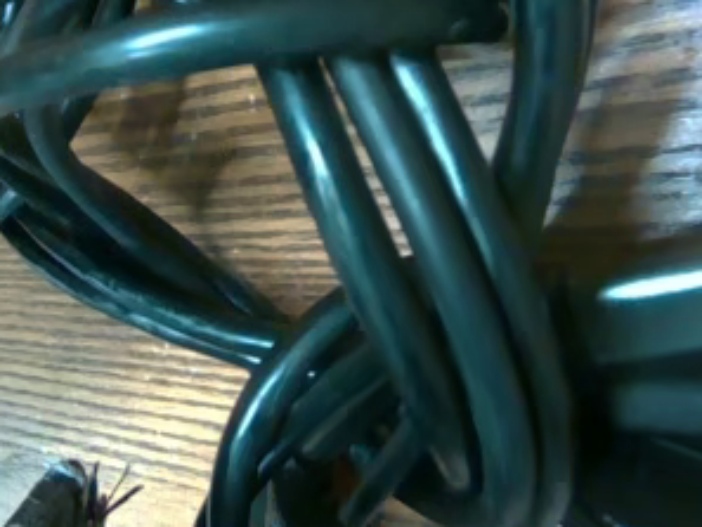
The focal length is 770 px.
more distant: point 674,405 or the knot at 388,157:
point 674,405
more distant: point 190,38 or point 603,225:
point 603,225
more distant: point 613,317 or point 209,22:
point 613,317
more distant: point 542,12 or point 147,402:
point 147,402
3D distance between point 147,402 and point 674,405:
4 in
